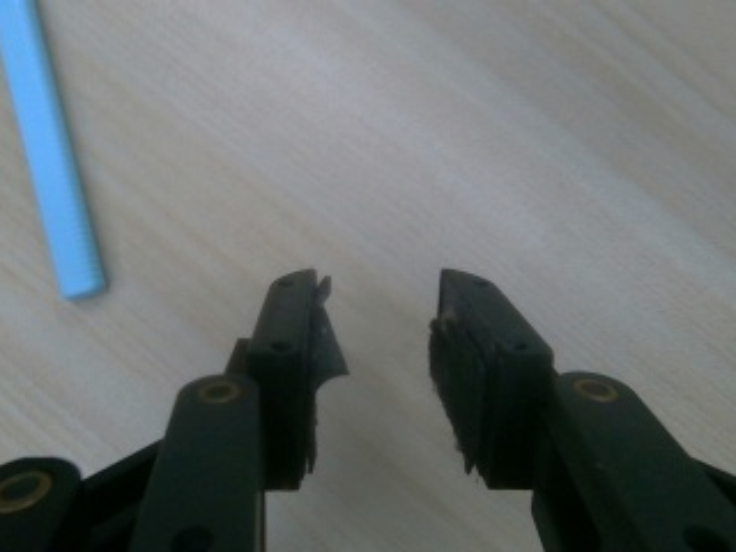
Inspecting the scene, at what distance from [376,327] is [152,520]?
0.337ft

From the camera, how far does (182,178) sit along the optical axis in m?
0.147

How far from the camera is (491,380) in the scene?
2.79 inches

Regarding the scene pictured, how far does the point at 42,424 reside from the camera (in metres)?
0.144

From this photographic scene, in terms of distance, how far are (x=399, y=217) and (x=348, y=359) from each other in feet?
0.146

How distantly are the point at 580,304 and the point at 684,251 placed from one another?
0.033 meters

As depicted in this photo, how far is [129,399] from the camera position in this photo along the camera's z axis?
0.476 feet

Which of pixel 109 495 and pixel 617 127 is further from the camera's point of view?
pixel 617 127

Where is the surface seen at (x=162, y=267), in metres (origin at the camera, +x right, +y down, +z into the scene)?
(-0.062, -0.002, 0.146)

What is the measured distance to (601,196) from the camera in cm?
15.0

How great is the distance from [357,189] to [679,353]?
0.340ft

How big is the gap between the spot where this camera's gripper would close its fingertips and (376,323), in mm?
36

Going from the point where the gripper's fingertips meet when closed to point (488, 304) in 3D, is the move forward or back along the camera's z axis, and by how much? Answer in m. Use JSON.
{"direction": "back", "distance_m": 0.030}

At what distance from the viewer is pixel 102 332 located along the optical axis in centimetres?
14.5

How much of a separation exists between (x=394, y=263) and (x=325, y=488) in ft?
0.227

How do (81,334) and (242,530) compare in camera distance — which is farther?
(81,334)

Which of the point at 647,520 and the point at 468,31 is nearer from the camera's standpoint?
the point at 647,520

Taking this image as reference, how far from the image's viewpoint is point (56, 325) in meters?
0.145

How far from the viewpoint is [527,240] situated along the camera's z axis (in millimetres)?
149

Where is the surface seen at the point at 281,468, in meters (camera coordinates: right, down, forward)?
(-0.013, 0.030, 0.076)

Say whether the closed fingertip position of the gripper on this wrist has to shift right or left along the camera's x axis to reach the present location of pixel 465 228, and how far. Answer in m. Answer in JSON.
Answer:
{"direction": "right", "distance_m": 0.028}

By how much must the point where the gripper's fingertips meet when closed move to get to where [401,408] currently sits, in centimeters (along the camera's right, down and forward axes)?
(0.9, 3.2, 3.4)

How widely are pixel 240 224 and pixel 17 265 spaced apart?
0.071 m

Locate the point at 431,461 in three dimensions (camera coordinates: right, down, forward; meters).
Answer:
(0.018, 0.054, 0.147)

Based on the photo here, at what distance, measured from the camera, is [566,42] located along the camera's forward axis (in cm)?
15.1
